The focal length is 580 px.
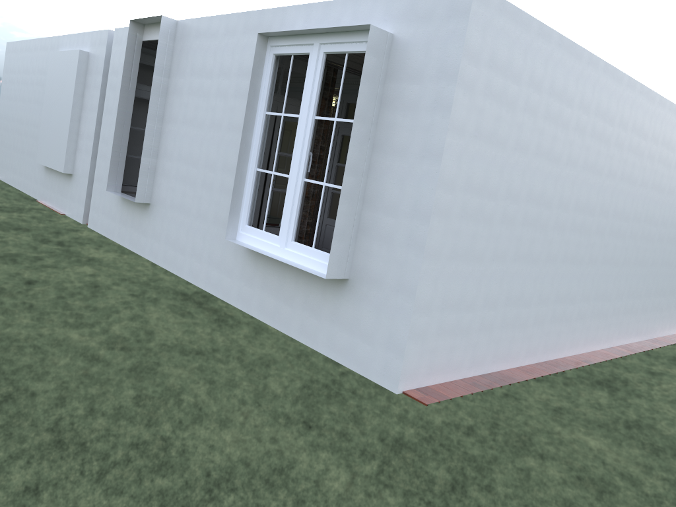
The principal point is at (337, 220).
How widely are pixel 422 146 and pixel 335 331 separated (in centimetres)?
169

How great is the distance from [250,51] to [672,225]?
5.85 meters

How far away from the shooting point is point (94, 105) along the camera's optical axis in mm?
9075

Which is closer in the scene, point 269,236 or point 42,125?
point 269,236

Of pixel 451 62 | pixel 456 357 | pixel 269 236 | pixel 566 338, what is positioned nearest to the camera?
pixel 451 62

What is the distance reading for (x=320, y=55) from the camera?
5043 millimetres

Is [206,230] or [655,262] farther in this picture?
[655,262]

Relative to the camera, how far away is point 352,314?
474 centimetres

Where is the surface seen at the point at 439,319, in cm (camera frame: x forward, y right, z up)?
(453, 79, -76)

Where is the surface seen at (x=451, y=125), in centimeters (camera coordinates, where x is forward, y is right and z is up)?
(418, 81, 68)

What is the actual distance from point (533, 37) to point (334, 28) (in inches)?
62.8

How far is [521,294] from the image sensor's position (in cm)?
533

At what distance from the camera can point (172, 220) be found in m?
7.02

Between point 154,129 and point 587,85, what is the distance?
4.99 meters

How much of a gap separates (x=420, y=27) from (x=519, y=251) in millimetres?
2120

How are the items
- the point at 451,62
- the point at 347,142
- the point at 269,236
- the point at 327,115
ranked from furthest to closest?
the point at 347,142 > the point at 327,115 > the point at 269,236 > the point at 451,62

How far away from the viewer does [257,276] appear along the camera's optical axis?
5.70 m

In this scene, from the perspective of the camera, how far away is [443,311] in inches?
179

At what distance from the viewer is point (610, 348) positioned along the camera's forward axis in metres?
7.01

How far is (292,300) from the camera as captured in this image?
208 inches

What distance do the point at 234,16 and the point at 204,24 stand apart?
624 mm

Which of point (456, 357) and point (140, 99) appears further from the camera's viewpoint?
point (140, 99)

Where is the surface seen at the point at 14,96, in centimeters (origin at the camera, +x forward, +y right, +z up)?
(1239, -685, 263)
